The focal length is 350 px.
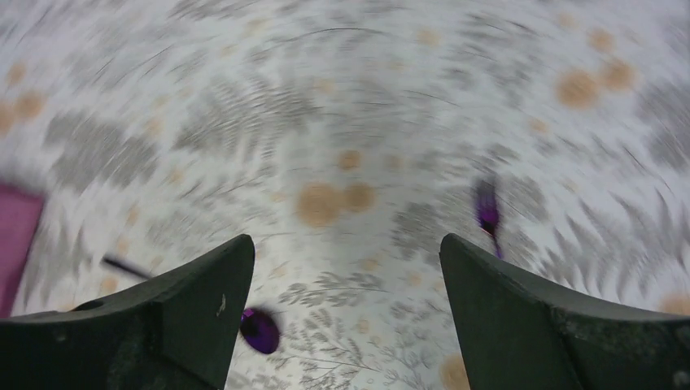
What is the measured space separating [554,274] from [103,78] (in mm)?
509

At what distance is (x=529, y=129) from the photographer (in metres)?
0.346

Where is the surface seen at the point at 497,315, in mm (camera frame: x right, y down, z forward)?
(40, 31, 94)

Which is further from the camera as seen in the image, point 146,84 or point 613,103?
point 146,84

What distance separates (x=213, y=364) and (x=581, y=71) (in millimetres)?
402

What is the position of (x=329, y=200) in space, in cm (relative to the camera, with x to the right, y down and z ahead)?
(-1.9, 0.1, 35.7)

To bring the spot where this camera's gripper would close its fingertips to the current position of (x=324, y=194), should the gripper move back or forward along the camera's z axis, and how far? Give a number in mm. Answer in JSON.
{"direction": "forward", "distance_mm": 208}

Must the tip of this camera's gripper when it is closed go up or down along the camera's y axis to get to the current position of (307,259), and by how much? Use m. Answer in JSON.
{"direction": "down", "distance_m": 0.043}

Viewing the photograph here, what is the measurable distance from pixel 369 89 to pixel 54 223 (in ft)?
1.200

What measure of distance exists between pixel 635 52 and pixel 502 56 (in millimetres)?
128

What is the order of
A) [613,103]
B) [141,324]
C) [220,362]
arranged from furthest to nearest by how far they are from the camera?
[613,103] → [220,362] → [141,324]

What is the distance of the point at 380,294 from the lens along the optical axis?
1.154 ft

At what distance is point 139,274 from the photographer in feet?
1.207

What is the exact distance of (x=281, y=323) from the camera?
35.7 centimetres

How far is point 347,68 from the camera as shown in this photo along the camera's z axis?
0.359 m

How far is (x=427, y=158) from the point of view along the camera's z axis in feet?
1.154

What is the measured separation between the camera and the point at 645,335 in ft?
0.154

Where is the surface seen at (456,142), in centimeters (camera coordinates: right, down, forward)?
(10.7, -5.6, 35.0)

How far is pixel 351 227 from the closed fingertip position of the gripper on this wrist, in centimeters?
20.6

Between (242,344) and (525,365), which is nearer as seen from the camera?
(525,365)

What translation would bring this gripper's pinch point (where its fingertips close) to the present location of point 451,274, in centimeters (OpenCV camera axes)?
(4.1, 1.1, -1.4)

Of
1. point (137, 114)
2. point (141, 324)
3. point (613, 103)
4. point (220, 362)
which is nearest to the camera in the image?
point (141, 324)

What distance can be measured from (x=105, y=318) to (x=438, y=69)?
0.354m

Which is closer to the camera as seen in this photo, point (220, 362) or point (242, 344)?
point (220, 362)

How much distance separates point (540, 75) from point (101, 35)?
1.517 feet

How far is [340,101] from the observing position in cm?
35.9

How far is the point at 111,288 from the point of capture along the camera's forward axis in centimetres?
36.9
